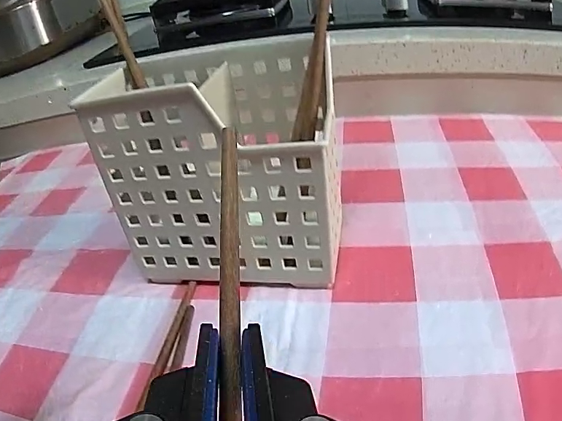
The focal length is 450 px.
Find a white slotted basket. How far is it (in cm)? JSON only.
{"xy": [154, 141], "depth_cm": 25.6}
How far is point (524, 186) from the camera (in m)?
0.334
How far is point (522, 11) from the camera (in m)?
0.510
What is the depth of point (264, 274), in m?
0.296
